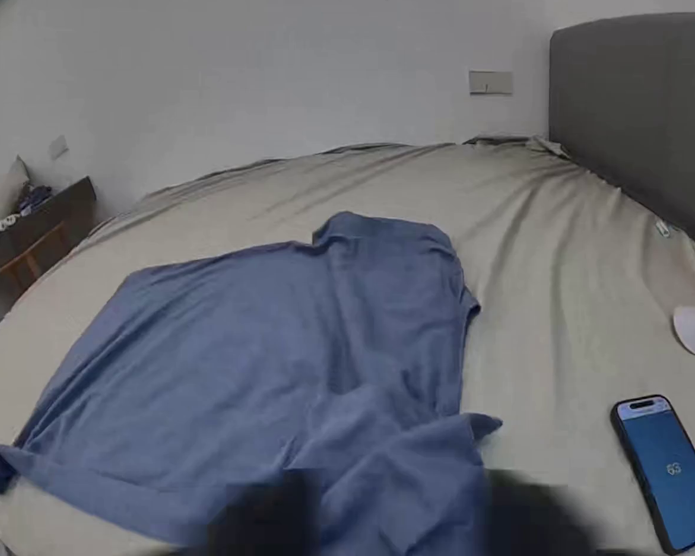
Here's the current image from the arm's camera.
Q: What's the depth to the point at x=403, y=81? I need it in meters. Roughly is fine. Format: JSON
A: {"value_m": 1.21}
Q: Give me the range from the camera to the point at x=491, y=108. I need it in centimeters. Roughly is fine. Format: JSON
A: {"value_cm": 121}
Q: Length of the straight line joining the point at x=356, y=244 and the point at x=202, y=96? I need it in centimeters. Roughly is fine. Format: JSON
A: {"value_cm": 126}
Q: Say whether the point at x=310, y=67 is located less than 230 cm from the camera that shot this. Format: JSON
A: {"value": true}
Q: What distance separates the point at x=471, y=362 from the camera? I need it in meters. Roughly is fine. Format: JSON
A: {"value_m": 0.31}
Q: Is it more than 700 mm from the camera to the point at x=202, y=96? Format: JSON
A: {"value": true}
